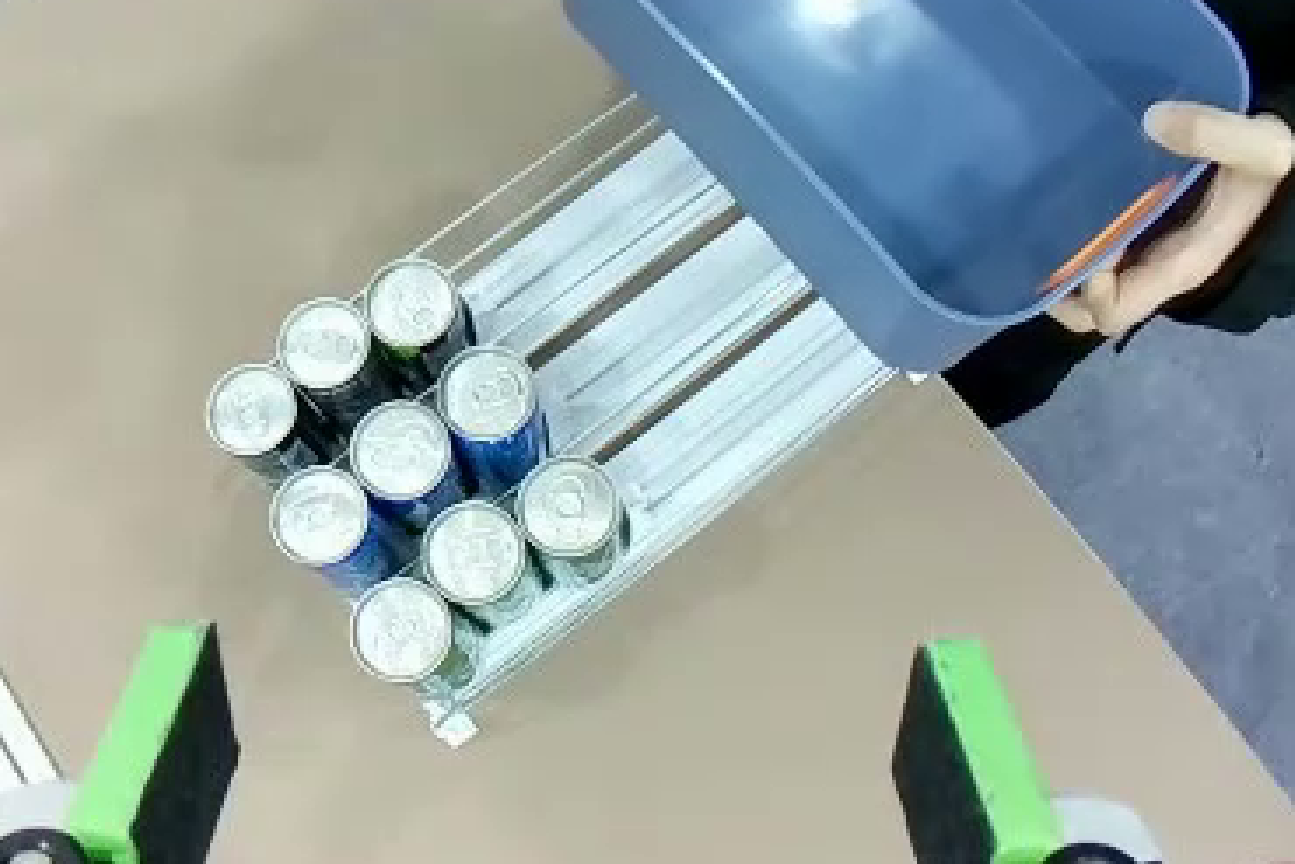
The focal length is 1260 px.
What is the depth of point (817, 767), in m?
0.698
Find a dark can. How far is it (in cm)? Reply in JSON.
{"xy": [418, 316], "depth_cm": 68.3}
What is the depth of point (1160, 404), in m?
1.654
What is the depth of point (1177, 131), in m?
0.449
